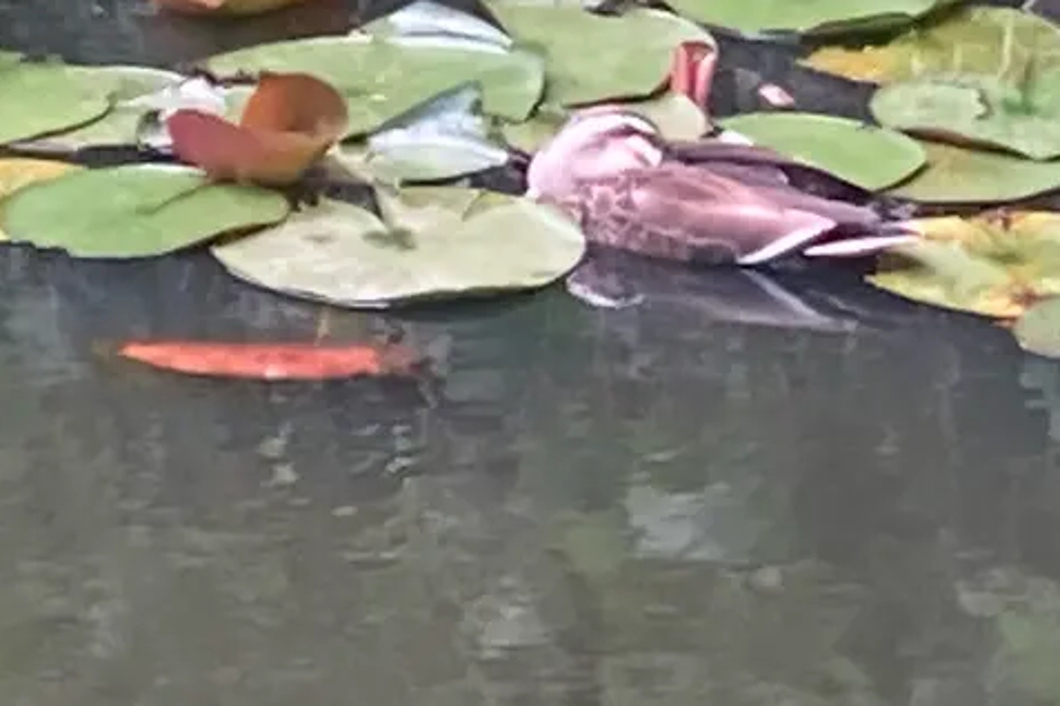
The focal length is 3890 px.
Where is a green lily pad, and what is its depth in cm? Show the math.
Location: (410, 247)
Edges: (223, 260), (583, 238)
Apparent size = √((583 − 223)² + (260 − 238)²) = 361 px
True size ≈ 33.0 cm
Distance = focal length × true size ÷ apparent size = 3890 × 33.0 ÷ 361 = 355.6 cm
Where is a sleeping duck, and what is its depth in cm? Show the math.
Location: (696, 189)
Edges: (536, 154), (914, 238)
Apparent size = √((914 − 536)² + (238 − 154)²) = 387 px
True size ≈ 36.1 cm
Distance = focal length × true size ÷ apparent size = 3890 × 36.1 ÷ 387 = 362.9 cm
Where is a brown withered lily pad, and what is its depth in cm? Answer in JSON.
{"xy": [1014, 260], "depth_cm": 357.8}
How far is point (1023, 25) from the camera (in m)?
4.168
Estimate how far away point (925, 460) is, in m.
3.322
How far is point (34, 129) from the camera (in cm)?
378.0
